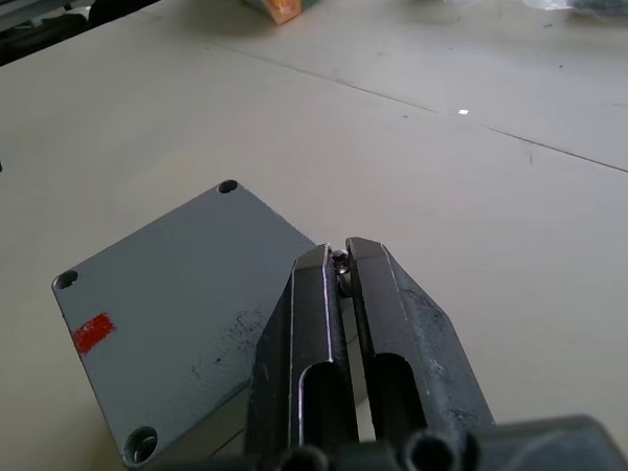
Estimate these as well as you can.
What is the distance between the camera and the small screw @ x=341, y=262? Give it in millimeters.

105 mm

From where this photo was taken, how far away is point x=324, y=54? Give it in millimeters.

352 mm

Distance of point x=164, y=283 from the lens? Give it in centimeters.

12.6 cm

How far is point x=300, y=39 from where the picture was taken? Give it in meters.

0.384 m

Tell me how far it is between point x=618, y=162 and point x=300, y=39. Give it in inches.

11.2 in

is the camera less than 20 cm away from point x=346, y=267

yes

